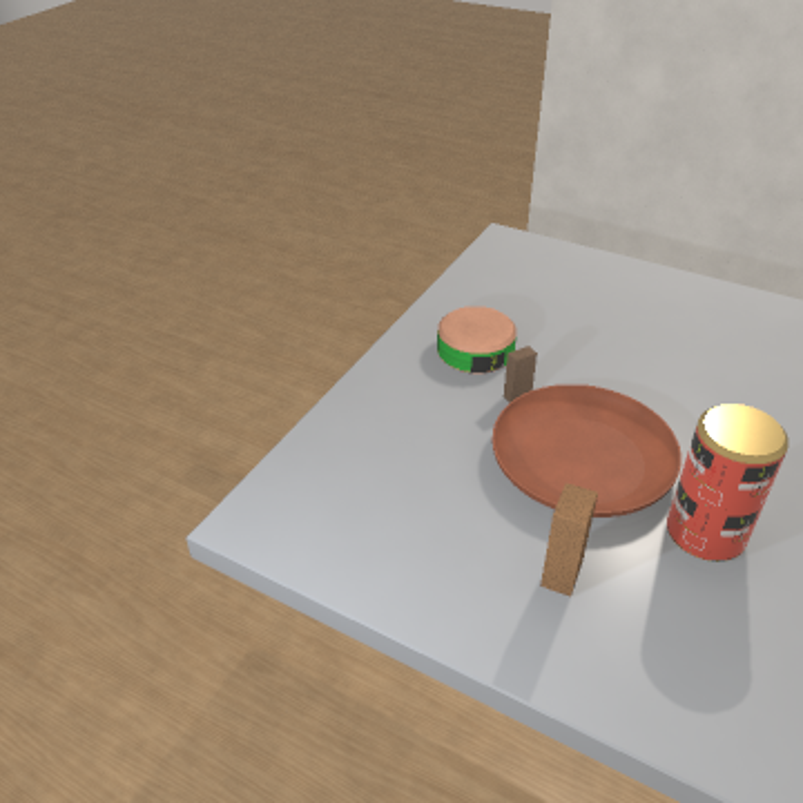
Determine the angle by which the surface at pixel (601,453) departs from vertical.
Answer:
Roughly 90 degrees.
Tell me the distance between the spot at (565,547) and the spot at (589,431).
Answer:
Roughly 20 cm.
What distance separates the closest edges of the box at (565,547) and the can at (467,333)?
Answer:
Roughly 24 cm.
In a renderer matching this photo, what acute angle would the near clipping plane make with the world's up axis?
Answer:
Roughly 41 degrees.
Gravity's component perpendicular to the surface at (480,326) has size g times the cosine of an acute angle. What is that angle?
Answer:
Roughly 0 degrees.
